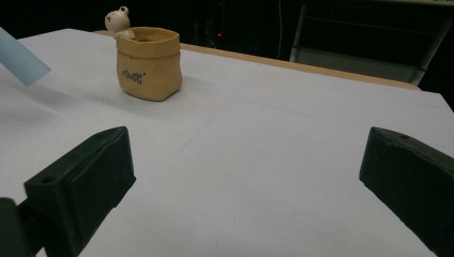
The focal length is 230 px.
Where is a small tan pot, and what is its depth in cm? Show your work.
Pixel: (149, 71)
Endpoints: (117, 63), (179, 63)
Apparent size = 179 - 117 = 62 px
Real size ≈ 7.8 cm
Depth = focal length × real size / apparent size = 230 × 7.8 / 62 = 28.9 cm
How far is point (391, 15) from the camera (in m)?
1.313
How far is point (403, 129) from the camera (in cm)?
27.0
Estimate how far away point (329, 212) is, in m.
0.175
